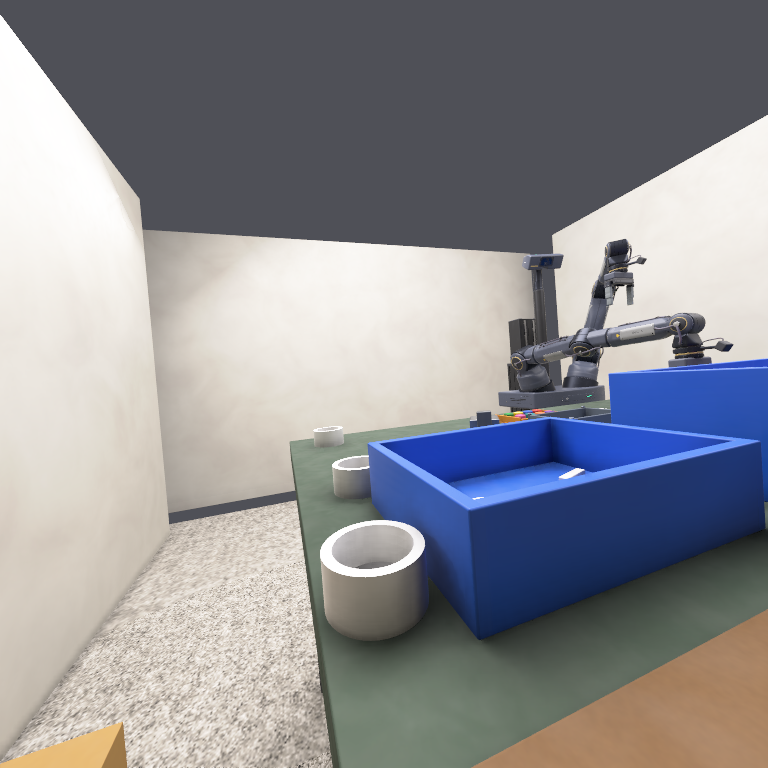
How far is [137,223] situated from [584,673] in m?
2.77

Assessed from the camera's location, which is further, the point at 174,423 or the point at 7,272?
the point at 174,423

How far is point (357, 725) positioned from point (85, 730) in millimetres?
1383

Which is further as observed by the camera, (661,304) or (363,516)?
(661,304)

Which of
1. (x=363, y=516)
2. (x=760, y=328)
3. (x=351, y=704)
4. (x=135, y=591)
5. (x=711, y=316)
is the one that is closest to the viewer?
(x=351, y=704)

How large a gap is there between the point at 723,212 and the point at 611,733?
2.99m

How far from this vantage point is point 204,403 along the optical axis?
258.8 centimetres

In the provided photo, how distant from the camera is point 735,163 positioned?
1899mm

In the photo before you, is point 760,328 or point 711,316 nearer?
point 760,328

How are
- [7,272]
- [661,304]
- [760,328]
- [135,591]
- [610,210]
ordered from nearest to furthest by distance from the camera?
[7,272], [135,591], [760,328], [661,304], [610,210]

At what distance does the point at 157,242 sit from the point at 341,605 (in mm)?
3148

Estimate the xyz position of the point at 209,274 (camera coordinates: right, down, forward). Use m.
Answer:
(-1.449, -0.909, 2.605)

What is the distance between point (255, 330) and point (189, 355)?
1.802 ft

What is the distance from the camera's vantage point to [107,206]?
1.65m

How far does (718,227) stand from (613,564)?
284.8 cm

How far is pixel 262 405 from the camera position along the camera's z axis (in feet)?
8.95

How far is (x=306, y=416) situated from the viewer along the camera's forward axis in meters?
2.84

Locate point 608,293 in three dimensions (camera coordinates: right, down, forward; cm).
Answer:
(93.0, -37.5, 130.0)

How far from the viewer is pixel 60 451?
1156mm

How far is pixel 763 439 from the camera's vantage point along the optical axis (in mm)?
369

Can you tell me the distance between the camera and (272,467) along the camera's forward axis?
2.75 m

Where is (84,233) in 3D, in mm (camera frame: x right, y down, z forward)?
(-1357, -682, 1422)

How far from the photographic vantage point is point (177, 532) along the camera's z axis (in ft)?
7.03
